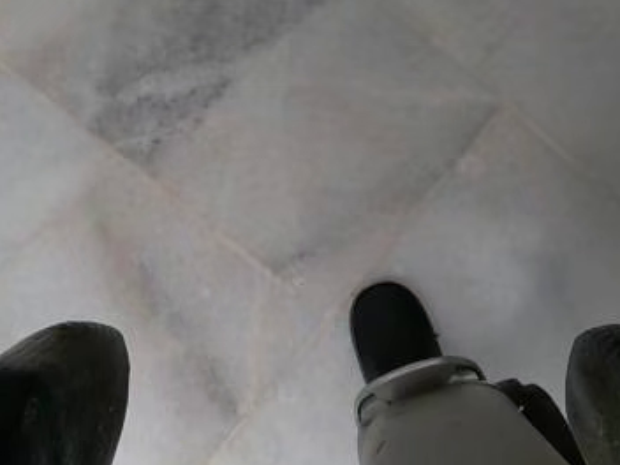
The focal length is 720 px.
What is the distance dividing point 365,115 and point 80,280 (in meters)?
0.310

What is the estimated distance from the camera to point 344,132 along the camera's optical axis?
66.8 cm

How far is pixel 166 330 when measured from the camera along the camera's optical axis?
0.673 meters

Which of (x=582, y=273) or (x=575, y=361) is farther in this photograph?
(x=582, y=273)

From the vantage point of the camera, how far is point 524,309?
650 millimetres

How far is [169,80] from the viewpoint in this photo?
2.237 ft

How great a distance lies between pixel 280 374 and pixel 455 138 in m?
0.269

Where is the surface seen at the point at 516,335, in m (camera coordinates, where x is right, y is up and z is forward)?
(0.188, -0.094, 0.649)

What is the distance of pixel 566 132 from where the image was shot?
657 millimetres

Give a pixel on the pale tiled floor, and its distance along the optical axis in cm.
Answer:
[258,88], 67.6 cm

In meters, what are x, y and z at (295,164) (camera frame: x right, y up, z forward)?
(-0.014, 0.061, 0.670)

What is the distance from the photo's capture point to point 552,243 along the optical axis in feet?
2.139

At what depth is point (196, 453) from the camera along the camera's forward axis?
0.666 meters

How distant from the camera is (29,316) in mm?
684

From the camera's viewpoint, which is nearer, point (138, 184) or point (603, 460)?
point (603, 460)

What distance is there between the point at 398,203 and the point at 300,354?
0.166 m

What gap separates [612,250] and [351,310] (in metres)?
0.240
